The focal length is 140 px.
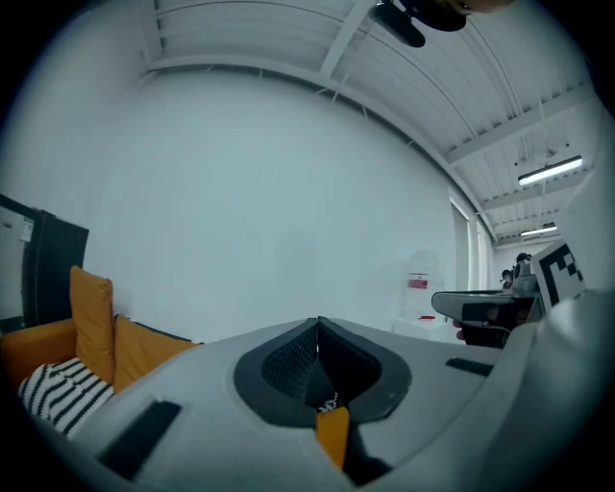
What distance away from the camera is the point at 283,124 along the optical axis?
859mm

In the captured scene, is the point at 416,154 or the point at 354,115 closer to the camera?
the point at 354,115

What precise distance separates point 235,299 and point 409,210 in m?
1.475

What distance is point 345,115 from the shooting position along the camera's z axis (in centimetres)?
109.7

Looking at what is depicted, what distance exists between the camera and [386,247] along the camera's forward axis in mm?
988

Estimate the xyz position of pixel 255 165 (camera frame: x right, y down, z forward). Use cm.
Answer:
(-33.2, -47.3, 75.4)

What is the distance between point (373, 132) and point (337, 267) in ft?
4.642

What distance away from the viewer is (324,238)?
831mm

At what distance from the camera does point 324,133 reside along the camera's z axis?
96.5cm

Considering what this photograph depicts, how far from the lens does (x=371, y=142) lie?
3.730 ft

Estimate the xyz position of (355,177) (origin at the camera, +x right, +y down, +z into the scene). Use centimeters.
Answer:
(31.5, -51.1, 98.7)

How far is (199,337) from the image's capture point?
536mm

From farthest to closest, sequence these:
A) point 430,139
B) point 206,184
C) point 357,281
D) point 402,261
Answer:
point 430,139 → point 402,261 → point 357,281 → point 206,184

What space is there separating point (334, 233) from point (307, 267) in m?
0.264

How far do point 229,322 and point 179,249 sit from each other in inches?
17.13

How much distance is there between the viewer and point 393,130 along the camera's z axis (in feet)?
4.310

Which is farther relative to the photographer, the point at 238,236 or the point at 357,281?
the point at 357,281
